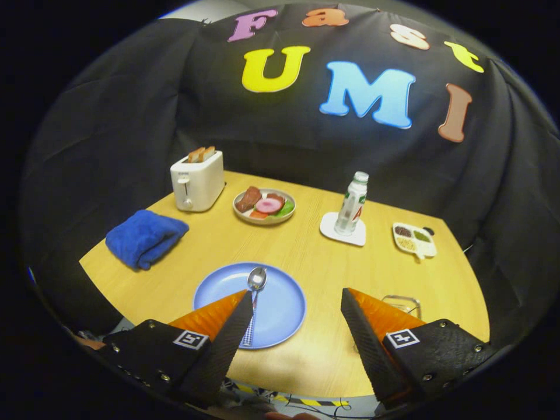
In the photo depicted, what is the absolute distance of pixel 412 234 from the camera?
0.524 metres

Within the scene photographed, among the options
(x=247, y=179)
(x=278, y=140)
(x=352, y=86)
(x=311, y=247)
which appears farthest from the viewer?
(x=247, y=179)

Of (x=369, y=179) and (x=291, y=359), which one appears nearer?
(x=291, y=359)

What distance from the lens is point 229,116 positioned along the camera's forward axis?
82.7cm

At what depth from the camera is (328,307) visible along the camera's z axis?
1.030ft

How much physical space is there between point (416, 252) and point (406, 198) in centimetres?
36.4

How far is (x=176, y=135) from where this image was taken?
3.326 feet

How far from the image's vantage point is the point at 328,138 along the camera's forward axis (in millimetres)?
717

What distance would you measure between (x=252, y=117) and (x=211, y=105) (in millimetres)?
284

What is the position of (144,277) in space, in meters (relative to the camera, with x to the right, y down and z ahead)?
(-0.315, 0.170, 0.330)

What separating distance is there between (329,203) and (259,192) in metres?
0.269

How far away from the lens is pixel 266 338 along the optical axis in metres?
0.245

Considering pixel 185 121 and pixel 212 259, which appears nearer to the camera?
pixel 212 259

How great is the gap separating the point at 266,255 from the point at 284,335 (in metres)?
0.227

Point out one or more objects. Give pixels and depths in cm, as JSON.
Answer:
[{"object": "white coaster", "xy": [354, 237], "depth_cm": 51.5}]

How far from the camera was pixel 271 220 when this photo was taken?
0.545 metres

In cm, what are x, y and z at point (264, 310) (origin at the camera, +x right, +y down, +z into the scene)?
(-3.3, 20.7, 30.1)

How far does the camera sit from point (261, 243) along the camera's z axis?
0.483m
